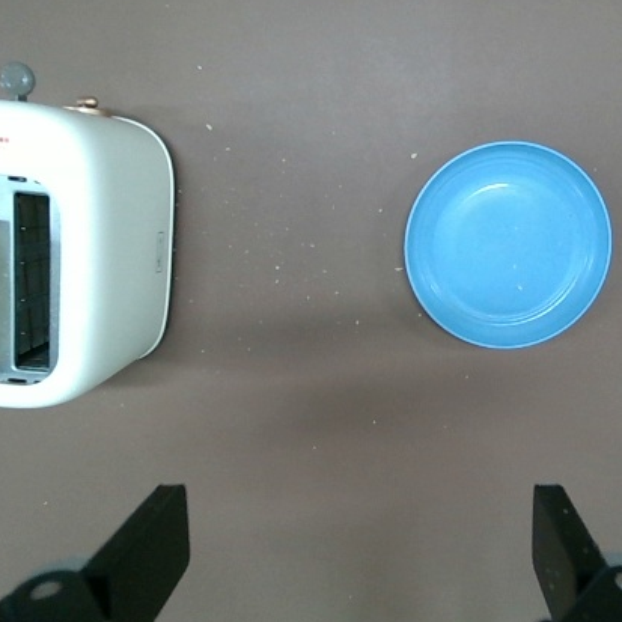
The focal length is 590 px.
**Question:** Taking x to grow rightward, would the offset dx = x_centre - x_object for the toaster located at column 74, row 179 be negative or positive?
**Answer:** positive

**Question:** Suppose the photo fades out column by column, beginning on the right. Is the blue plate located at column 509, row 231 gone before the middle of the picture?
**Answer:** yes

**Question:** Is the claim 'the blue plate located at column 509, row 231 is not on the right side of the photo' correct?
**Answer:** no

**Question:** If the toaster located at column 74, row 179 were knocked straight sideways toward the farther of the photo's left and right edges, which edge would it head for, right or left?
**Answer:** right

